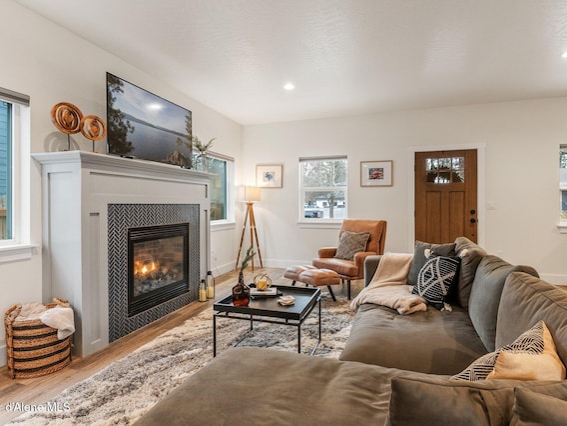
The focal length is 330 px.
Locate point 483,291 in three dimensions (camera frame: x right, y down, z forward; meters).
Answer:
(1.08, 0.42, 1.75)

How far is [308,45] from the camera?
9.74 ft

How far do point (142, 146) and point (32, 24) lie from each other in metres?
1.18

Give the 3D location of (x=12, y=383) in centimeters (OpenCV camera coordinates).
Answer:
(-171, 108, 209)

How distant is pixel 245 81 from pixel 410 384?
3797 mm

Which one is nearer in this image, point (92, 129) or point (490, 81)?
point (92, 129)

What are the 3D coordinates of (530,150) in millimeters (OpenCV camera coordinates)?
(3480, -878, 4573)

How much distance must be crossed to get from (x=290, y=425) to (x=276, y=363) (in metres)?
0.37

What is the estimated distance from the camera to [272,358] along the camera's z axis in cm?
138

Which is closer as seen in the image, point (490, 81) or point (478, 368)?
point (478, 368)

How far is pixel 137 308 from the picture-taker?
2.98m

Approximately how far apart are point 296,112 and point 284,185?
126cm

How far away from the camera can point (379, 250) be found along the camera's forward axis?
14.2ft

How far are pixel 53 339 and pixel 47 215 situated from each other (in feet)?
3.10

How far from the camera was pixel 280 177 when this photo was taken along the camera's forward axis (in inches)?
228

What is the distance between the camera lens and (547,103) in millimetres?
4481

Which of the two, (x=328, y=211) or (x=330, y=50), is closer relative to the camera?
(x=330, y=50)

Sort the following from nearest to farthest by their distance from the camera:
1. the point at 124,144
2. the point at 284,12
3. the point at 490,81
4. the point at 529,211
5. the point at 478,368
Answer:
the point at 478,368 → the point at 284,12 → the point at 124,144 → the point at 490,81 → the point at 529,211

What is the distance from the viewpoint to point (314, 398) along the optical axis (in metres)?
1.10

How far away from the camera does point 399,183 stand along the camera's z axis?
5153 millimetres

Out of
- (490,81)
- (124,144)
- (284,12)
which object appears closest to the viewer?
(284,12)

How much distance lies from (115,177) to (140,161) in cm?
27

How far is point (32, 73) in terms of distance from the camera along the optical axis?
8.28 feet
